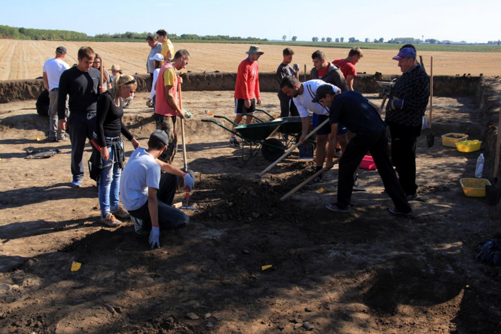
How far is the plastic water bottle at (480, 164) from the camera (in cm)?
678.9
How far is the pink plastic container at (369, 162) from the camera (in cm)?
736.7
